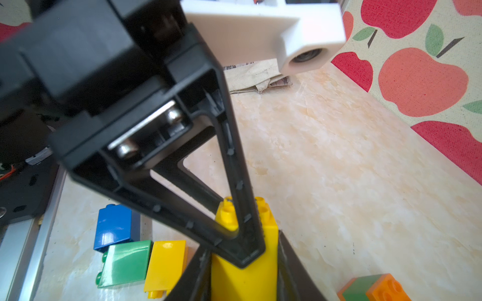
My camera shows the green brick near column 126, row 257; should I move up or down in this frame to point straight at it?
down
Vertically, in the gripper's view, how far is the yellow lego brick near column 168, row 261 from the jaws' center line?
down by 8.2 cm
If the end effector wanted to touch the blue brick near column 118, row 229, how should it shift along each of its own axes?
left by 13.1 cm, then down by 6.5 cm, then forward by 5.8 cm
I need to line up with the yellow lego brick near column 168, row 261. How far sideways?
left by 7.4 cm
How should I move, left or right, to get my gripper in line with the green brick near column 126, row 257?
left
